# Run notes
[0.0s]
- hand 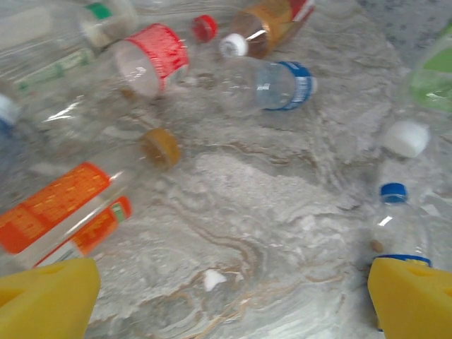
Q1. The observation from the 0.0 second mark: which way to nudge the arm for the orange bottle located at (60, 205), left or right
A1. Left

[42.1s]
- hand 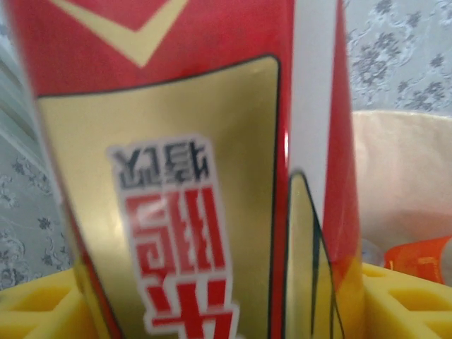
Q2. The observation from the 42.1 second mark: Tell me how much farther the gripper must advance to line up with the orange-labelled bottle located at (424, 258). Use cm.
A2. 8.8 cm

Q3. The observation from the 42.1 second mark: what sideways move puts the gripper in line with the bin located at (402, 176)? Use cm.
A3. Right 13.0 cm

